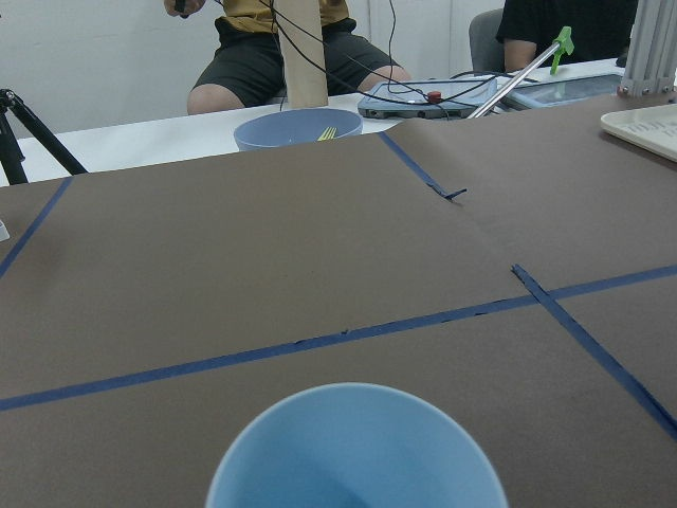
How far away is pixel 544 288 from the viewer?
13.22 inches

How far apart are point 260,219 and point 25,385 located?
23.4 centimetres

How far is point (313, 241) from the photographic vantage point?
0.42 m

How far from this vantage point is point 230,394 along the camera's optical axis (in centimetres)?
27.7

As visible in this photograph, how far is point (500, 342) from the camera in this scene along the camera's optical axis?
29.4 centimetres

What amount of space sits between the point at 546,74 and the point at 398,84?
1.365 ft

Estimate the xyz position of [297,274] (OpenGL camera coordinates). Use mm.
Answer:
(-32, -14, -378)

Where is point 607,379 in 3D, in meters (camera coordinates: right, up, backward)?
(0.144, -0.066, -0.262)

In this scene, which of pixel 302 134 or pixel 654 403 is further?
pixel 302 134

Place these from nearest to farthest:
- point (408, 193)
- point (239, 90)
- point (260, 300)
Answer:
point (260, 300), point (408, 193), point (239, 90)

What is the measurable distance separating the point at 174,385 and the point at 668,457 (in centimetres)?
25.4

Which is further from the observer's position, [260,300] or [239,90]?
[239,90]

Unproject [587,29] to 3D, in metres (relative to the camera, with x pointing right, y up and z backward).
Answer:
(0.749, 0.686, -1.477)

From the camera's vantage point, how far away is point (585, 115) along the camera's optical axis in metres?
0.65

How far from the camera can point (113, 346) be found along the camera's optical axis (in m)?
0.32

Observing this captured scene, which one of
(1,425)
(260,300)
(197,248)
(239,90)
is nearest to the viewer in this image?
(1,425)

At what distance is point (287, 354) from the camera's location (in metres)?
0.30

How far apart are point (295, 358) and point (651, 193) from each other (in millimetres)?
362

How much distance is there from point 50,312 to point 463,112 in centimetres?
86.6

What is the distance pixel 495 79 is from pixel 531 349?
1.00 meters

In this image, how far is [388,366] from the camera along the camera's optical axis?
285mm

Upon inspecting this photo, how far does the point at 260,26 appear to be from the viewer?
1454 mm

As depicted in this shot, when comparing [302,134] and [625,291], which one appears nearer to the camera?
[625,291]
